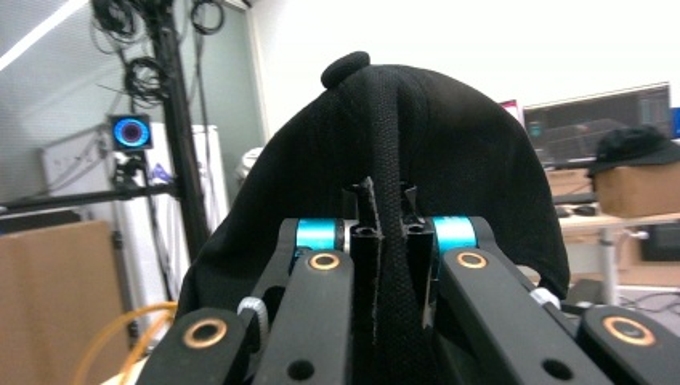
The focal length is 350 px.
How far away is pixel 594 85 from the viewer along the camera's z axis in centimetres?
219.9

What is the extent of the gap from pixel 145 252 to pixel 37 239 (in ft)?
1.351

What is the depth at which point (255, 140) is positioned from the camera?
3519 mm

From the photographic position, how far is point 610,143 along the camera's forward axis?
4.115 ft

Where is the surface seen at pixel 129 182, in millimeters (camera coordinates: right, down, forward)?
(-755, -40, 1242)

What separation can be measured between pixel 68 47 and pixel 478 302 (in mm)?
2920

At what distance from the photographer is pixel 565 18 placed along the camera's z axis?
7.350 ft

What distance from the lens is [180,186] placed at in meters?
1.400

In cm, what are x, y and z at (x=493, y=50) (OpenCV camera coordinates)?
(109.7, -102.0, 247.2)

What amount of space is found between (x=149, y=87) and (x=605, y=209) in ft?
5.860

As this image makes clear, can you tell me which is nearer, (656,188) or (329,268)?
(329,268)

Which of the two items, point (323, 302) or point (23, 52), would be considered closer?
point (323, 302)

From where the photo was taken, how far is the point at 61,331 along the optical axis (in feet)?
4.658

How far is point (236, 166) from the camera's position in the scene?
3.214 m

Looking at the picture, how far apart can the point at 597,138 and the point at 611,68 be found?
0.947 meters

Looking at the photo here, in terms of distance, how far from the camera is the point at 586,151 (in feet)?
5.184

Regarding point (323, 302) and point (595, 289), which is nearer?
point (323, 302)

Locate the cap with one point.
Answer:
(385, 161)
